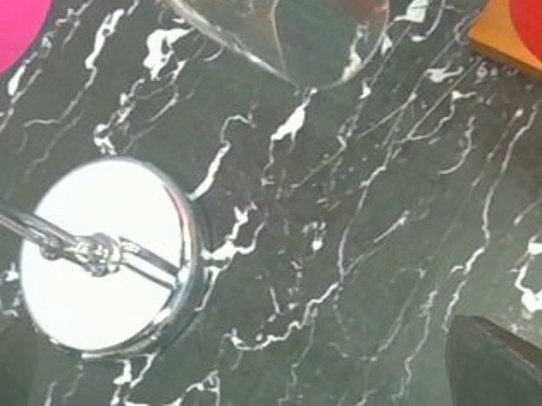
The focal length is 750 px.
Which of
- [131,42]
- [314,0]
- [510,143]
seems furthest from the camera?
[131,42]

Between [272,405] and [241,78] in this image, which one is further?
[241,78]

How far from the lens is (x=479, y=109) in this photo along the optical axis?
1.522 ft

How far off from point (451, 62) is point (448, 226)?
0.10 meters

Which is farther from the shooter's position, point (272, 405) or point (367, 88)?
point (367, 88)

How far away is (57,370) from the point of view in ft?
1.71

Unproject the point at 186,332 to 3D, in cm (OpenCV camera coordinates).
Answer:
(-5.7, 8.7, 49.4)

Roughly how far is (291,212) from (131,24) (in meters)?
0.20

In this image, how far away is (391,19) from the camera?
0.50 meters

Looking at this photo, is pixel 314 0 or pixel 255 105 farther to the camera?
pixel 255 105

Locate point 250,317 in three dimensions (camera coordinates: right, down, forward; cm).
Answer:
(-1.4, 7.4, 48.2)

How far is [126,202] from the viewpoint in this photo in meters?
0.51

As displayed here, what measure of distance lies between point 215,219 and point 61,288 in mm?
118

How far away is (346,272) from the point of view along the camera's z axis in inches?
18.41

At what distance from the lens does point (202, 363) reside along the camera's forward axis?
0.48 m

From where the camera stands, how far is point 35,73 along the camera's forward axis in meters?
0.59

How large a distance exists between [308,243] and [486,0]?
190 millimetres

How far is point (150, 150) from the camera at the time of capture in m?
0.54

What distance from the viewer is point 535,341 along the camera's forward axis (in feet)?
1.38

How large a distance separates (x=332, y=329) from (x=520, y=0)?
246 mm

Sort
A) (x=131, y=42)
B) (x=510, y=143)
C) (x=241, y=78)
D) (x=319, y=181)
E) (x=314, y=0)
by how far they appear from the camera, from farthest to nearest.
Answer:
1. (x=131, y=42)
2. (x=241, y=78)
3. (x=319, y=181)
4. (x=510, y=143)
5. (x=314, y=0)

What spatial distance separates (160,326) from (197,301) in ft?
0.10

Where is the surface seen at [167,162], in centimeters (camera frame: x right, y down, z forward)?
(-7.4, -2.8, 53.2)
